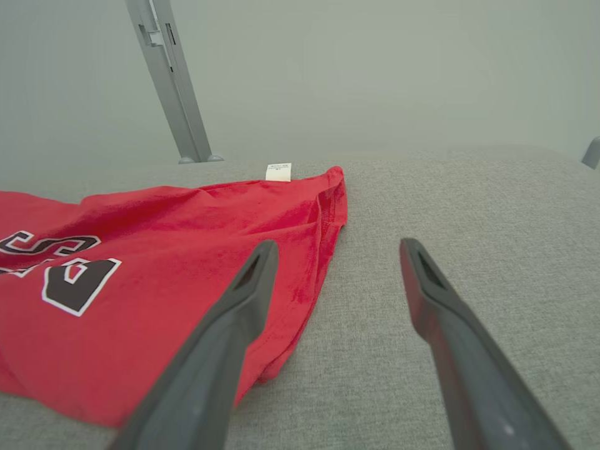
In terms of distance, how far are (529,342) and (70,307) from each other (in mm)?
292

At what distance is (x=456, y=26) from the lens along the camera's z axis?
1.802ft

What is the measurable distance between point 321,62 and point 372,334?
1.851 ft

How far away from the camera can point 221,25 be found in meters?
0.57

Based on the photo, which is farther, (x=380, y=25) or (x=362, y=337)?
(x=380, y=25)

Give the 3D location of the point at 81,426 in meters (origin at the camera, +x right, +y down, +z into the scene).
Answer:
(-0.115, 0.106, 0.166)

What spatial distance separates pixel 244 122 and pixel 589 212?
1.997 ft

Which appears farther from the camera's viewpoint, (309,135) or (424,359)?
(309,135)

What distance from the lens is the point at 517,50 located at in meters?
0.57

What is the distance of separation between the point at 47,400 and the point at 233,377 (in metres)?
0.17

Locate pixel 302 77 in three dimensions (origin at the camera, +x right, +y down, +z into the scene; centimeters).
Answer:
(0.6, -29.6, 61.6)

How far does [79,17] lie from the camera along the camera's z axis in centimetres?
56.6

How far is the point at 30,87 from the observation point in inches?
25.33

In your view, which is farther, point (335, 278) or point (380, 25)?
point (380, 25)

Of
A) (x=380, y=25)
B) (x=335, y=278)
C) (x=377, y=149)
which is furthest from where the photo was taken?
(x=377, y=149)

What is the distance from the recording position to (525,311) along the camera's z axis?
0.19m

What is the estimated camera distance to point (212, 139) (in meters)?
0.70

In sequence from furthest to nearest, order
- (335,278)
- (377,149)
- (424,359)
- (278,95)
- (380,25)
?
1. (377,149)
2. (278,95)
3. (380,25)
4. (335,278)
5. (424,359)

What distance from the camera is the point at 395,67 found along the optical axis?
59.9 centimetres

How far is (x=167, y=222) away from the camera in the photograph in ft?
0.92

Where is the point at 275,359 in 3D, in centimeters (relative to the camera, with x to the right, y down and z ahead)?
(-1.3, 7.5, 17.4)

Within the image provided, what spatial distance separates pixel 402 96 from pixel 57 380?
67.8cm

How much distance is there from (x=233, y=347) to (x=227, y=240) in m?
0.18
